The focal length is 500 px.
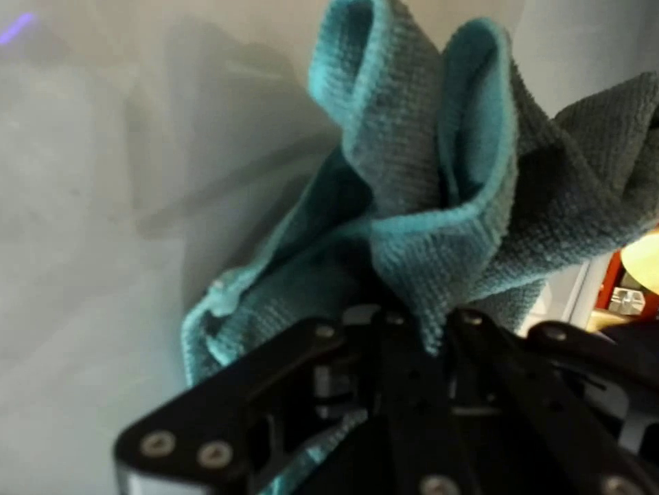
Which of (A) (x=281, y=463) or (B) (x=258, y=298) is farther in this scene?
(B) (x=258, y=298)

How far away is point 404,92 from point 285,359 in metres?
0.073

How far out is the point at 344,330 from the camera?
13.1cm

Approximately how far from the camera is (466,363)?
11.9cm

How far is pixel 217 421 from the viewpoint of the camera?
0.290ft

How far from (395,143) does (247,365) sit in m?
0.069

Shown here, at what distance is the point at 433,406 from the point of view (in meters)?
0.088

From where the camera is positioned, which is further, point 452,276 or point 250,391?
point 452,276

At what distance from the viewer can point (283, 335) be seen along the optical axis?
11.8 centimetres

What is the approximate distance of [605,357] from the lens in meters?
0.115

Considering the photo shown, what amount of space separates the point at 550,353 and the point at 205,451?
0.081 meters

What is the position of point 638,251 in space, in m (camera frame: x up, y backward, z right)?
(-0.009, -1.162, 0.700)

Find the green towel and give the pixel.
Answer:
(432, 257)

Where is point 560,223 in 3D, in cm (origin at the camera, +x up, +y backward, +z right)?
(0.7, -15.0, 6.8)

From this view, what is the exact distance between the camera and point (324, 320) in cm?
12.4

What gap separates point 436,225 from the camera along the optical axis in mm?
132
